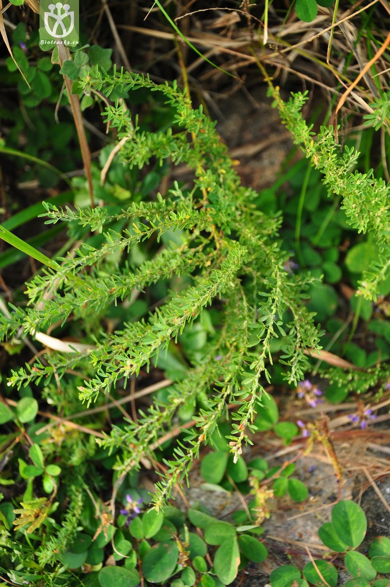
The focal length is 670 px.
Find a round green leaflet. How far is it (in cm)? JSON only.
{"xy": [349, 522], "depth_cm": 27.0}
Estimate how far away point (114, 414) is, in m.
0.308
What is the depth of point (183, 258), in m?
0.258
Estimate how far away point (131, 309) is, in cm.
31.8
